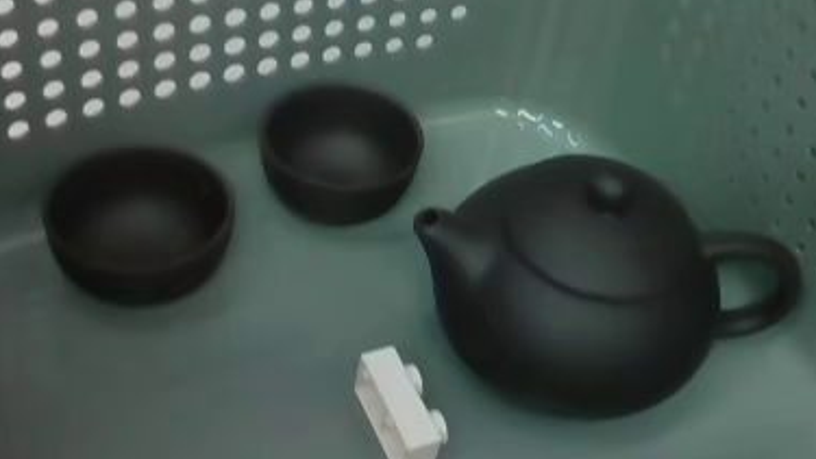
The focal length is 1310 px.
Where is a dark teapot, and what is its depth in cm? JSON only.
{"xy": [584, 314], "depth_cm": 35.8}
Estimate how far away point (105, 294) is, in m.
0.368
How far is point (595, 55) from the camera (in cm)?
45.5
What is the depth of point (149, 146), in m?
0.394
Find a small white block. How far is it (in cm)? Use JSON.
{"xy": [403, 416], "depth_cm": 34.9}
